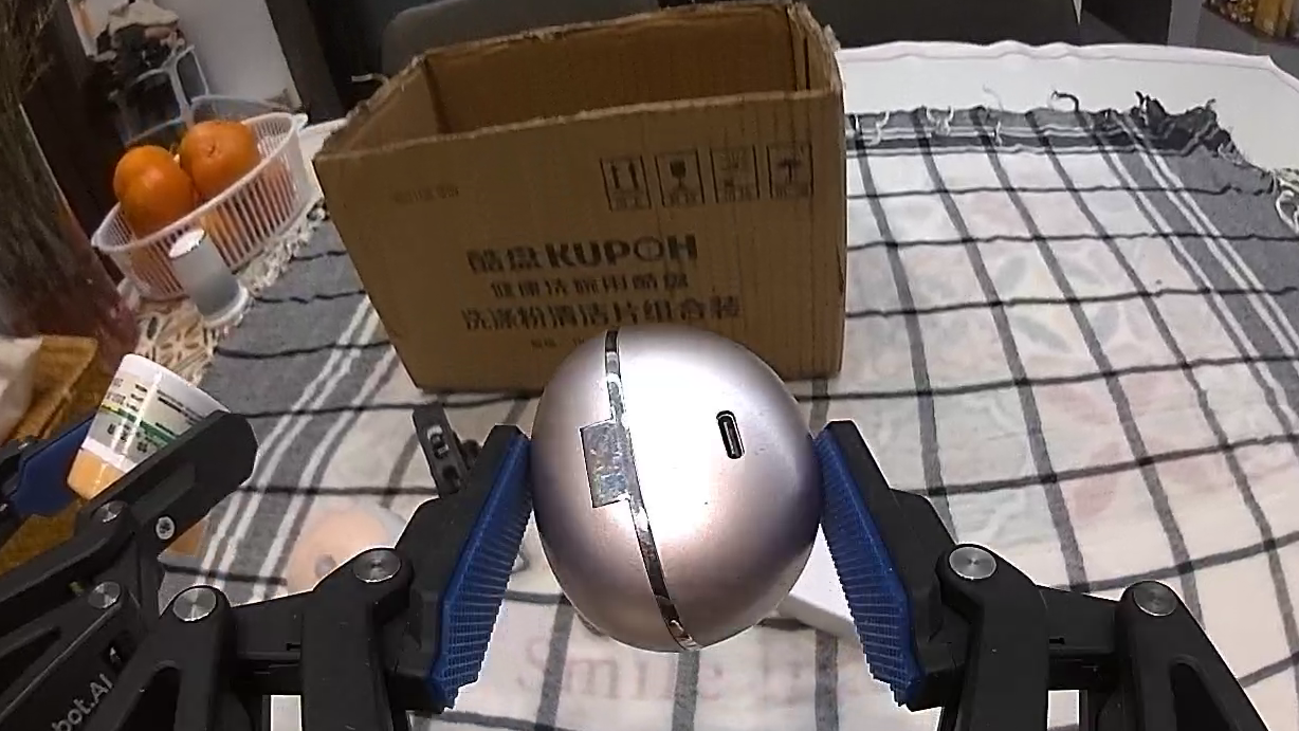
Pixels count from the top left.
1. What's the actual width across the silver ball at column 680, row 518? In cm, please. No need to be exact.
5 centimeters
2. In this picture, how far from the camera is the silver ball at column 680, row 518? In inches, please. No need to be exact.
4 inches
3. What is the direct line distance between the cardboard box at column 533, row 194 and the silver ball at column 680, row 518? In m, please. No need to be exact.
0.18 meters
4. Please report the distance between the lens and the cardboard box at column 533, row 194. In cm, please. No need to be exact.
26 centimeters
